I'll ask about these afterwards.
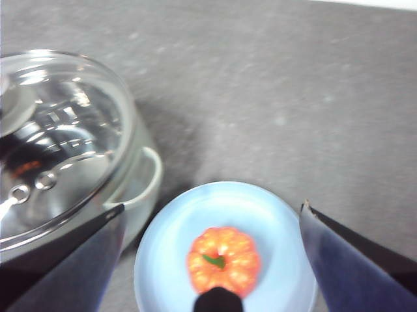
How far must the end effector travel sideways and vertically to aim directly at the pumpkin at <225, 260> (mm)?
12 mm to the right / 134 mm down
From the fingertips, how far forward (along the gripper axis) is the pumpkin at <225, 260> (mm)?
122 mm
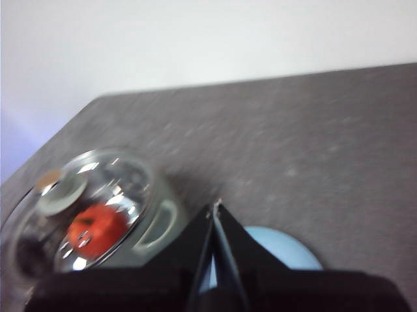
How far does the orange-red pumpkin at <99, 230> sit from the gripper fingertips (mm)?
325 mm
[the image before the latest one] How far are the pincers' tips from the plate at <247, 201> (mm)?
252 mm
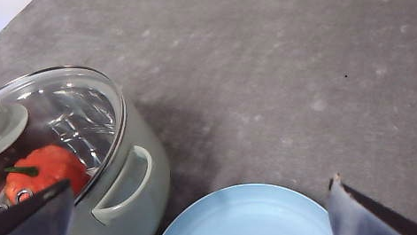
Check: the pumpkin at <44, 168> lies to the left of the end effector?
yes
